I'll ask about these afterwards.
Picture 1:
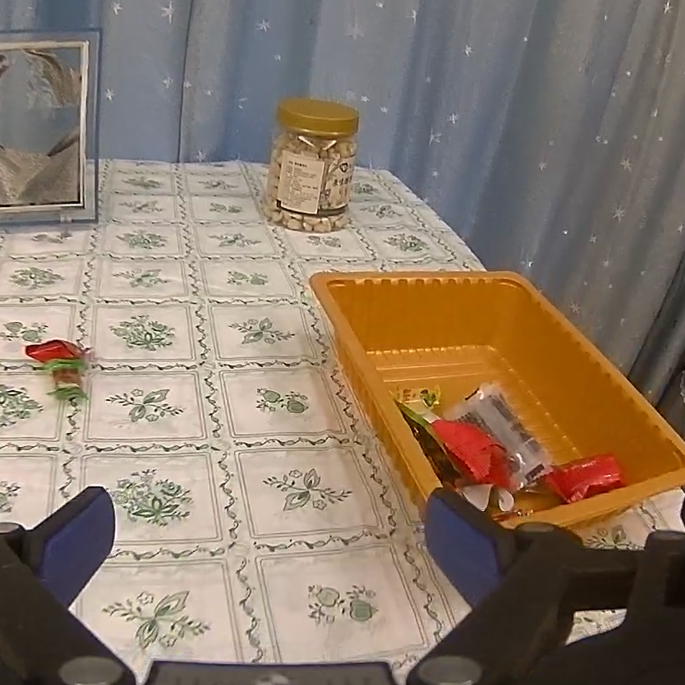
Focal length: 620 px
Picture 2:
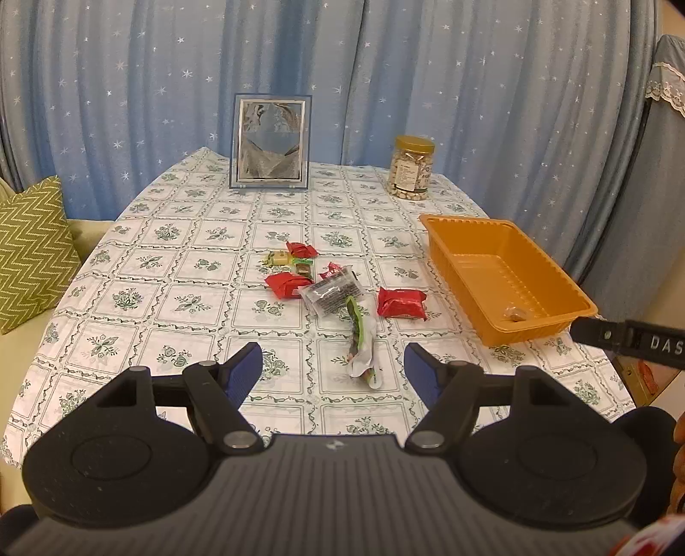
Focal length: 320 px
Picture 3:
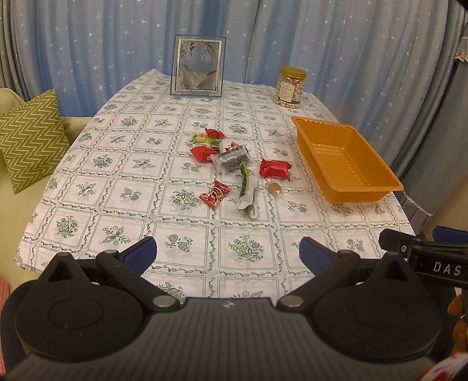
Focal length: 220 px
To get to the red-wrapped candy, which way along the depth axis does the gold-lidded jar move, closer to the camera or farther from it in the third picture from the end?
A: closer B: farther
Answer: A: closer
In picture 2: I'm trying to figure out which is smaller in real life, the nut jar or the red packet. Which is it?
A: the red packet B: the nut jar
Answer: A: the red packet
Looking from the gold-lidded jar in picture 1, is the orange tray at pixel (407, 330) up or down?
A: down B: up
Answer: A: down
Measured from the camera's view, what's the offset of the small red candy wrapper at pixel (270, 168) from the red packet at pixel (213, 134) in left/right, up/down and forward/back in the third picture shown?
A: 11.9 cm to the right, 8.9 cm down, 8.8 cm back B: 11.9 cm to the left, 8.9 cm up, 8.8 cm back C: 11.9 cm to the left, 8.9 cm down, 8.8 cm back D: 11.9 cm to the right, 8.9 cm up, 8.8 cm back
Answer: A: 11.9 cm to the right, 8.9 cm down, 8.8 cm back
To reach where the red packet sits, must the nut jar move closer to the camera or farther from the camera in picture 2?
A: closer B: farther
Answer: A: closer
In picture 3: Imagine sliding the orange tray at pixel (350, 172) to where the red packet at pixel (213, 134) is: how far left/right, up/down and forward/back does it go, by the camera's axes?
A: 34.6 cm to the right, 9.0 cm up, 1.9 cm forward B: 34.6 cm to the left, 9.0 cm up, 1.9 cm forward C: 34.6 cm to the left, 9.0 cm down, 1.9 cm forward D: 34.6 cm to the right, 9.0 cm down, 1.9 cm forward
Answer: B: 34.6 cm to the left, 9.0 cm up, 1.9 cm forward
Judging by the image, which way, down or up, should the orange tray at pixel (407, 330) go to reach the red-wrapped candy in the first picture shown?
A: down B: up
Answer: A: down
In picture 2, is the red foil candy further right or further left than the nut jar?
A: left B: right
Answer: A: left
